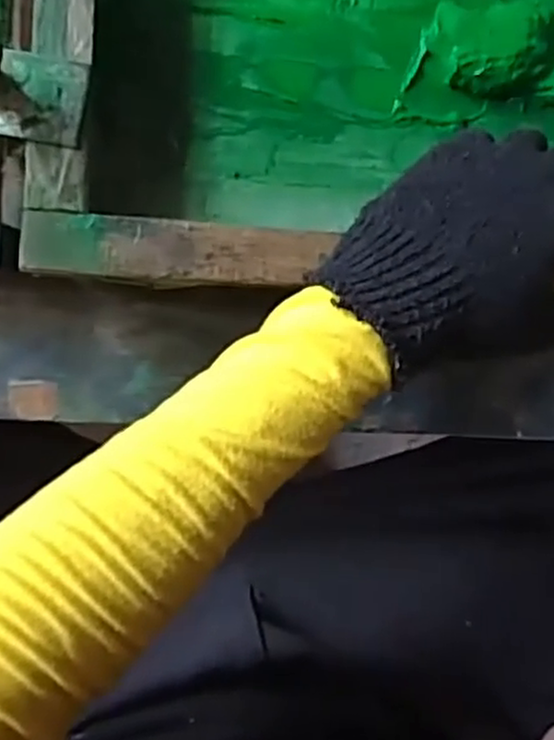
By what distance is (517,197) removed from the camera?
0.31 metres

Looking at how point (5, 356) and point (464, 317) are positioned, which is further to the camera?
point (5, 356)

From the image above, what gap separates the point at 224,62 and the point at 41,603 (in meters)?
0.27

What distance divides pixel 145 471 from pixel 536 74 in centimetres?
29.8

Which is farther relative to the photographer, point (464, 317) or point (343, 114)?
point (343, 114)

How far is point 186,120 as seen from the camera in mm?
377

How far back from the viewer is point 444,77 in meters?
0.39

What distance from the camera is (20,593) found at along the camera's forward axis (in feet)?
0.89

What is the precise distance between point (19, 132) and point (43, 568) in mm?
193

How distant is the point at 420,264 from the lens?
311mm

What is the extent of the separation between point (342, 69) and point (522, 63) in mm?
100

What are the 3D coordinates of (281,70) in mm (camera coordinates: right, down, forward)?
(3, -164, 380)

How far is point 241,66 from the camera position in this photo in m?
0.38

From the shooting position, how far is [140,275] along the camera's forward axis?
0.34 m

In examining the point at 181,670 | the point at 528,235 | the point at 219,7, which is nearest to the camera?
the point at 528,235

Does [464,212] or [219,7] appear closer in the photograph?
[464,212]

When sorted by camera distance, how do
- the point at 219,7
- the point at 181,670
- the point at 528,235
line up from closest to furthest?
the point at 528,235 → the point at 219,7 → the point at 181,670

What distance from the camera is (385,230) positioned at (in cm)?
32.3

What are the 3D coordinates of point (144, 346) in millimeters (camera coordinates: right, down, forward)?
(-70, -15, 397)

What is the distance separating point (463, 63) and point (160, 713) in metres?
0.40

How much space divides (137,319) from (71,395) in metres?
0.05

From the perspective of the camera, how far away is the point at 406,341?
0.30 meters

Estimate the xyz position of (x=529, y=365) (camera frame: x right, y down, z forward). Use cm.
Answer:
(14.9, -0.4, 41.3)
